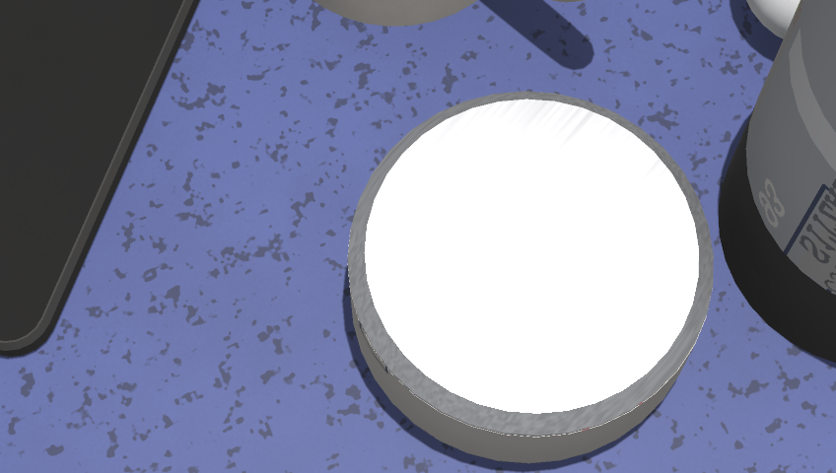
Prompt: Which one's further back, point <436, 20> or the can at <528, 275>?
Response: Point <436, 20>.

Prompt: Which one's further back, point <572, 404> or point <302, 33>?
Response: Point <302, 33>.

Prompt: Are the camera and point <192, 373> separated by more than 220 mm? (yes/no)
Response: Yes.

